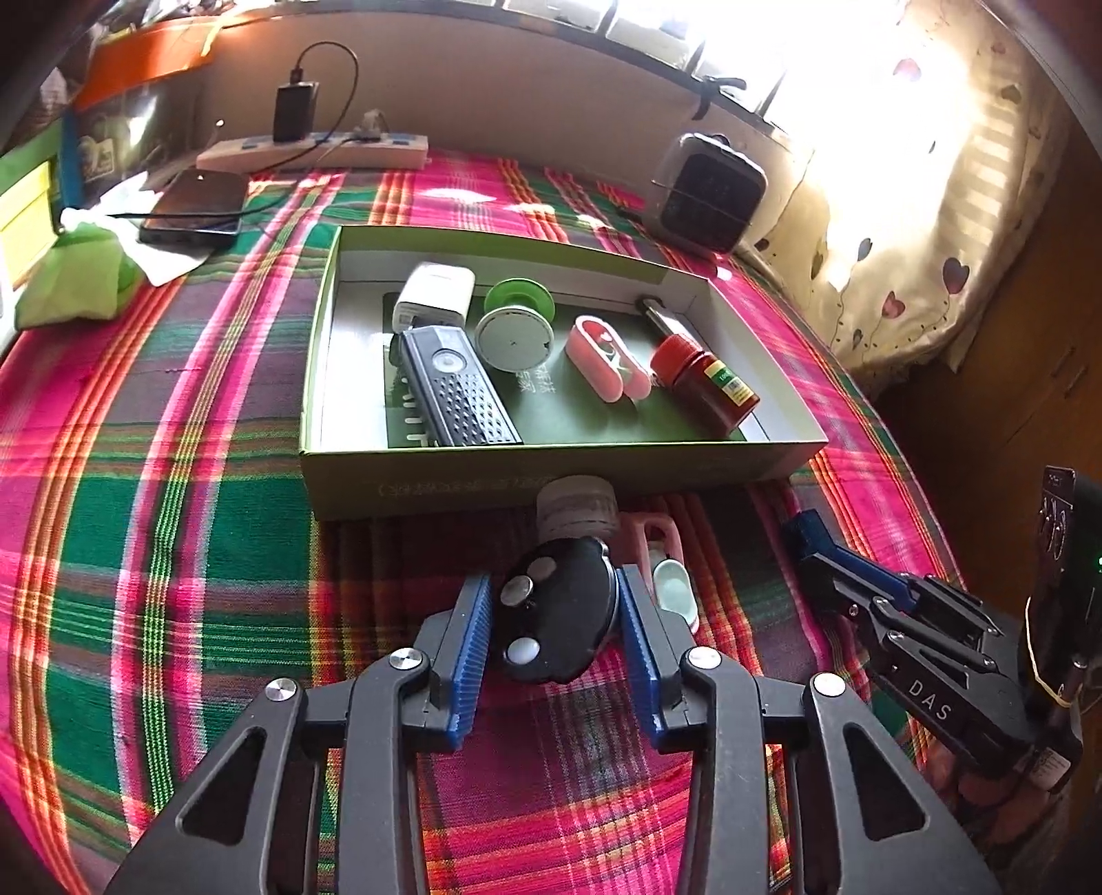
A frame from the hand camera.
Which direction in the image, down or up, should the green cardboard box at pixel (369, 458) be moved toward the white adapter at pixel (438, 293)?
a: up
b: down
a
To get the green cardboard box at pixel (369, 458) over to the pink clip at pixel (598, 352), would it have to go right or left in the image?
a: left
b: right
b
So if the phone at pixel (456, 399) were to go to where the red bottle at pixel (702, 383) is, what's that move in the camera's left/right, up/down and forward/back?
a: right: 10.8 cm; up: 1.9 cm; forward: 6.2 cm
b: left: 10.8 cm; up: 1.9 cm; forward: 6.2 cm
a
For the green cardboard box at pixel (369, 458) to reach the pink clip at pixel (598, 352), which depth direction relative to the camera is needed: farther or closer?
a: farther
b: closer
a
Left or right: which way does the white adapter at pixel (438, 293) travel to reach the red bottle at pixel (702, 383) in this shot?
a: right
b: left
a
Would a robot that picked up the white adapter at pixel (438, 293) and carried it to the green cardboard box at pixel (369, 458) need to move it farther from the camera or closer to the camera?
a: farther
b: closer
b
